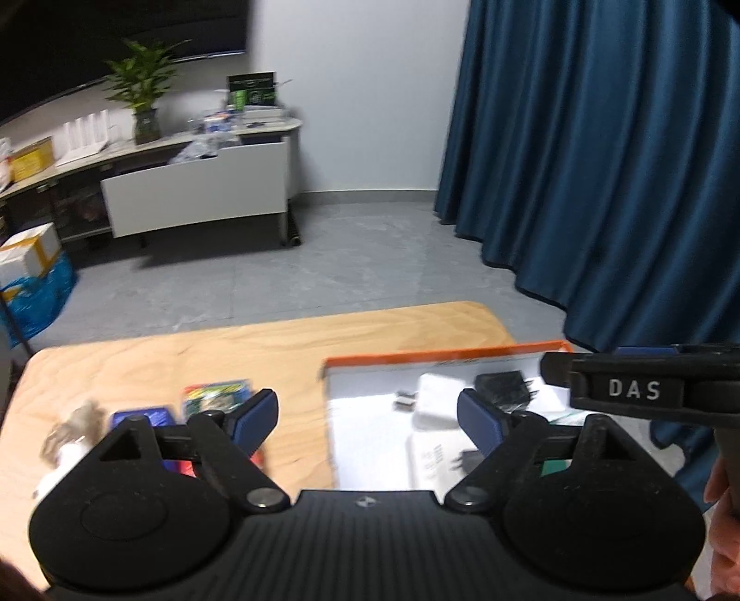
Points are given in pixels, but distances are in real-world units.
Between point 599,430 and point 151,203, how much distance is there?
3.677ft

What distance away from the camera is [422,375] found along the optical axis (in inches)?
10.70

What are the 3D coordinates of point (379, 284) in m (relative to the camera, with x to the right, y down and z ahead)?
(0.026, -0.105, 1.084)

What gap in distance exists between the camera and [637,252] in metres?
0.701

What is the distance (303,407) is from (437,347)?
0.147 meters

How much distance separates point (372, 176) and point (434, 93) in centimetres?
48.5

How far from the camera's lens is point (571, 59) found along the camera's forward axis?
26.95 inches

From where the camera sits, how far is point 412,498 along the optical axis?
0.060 metres

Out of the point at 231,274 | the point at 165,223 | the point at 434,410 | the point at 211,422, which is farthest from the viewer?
the point at 231,274

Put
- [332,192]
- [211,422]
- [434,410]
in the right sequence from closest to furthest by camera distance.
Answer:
[211,422]
[434,410]
[332,192]

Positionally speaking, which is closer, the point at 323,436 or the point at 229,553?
the point at 229,553

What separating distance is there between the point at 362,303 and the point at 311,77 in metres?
0.939

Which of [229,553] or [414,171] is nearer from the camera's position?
[229,553]

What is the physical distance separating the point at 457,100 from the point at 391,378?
135.0cm

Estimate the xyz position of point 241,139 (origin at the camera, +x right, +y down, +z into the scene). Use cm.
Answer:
(-39.9, -54.9, 91.4)

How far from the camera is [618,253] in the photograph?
741 mm

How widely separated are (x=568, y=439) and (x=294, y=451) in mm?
203

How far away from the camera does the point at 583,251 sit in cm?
90.3

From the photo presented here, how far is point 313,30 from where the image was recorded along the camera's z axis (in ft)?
3.192

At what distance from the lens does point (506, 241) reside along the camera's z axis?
3.857 feet

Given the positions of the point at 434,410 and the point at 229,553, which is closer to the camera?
the point at 229,553

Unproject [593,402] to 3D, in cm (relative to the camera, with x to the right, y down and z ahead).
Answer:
(7.9, 3.0, 10.2)

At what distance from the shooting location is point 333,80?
114.5cm
